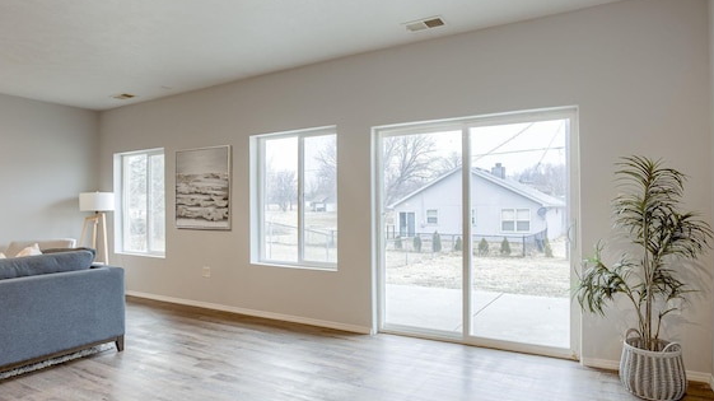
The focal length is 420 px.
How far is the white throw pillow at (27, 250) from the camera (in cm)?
415.4
